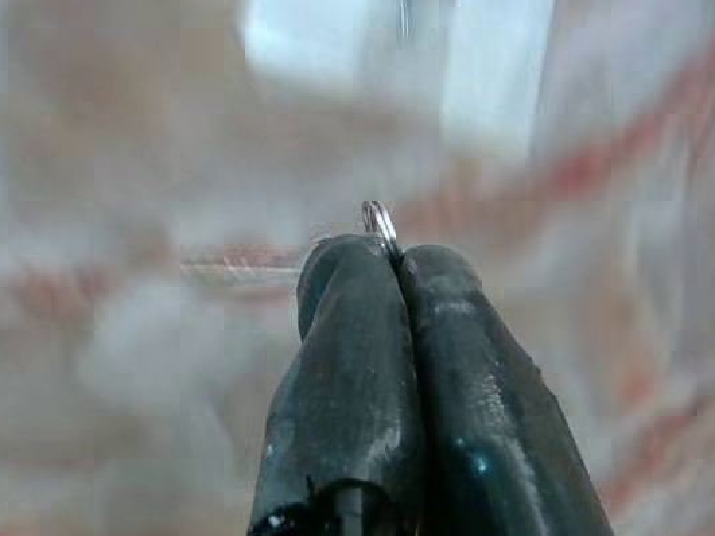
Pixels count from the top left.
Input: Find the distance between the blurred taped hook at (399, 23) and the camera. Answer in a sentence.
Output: The camera's distance to the blurred taped hook at (399, 23) comes out to 14.4 cm.
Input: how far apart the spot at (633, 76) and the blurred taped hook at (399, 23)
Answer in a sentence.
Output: distance from the spot at (633, 76) to the blurred taped hook at (399, 23) is roughly 8.1 cm
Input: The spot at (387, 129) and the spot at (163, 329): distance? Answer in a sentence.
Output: The real-world distance between the spot at (387, 129) and the spot at (163, 329) is approximately 9.3 cm.
